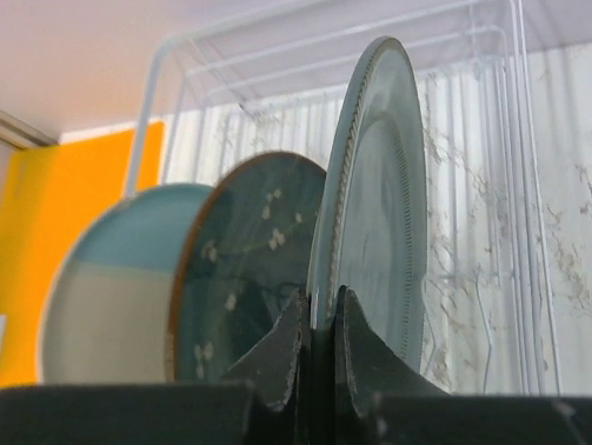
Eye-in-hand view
Where in the image do you see a light blue plate, and how far from the camera (in inches)? If it isn't there, say "unknown". -> 113,300, 10.9 inches
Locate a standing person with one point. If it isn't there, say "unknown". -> unknown
Please determine whether pixel 453,41 is closer to the camera than pixel 584,396. (yes/no) -> No
Point to a dark blue-grey plate, then give the depth in inches. If it isn't there, say "unknown". -> 243,253, 9.8 inches
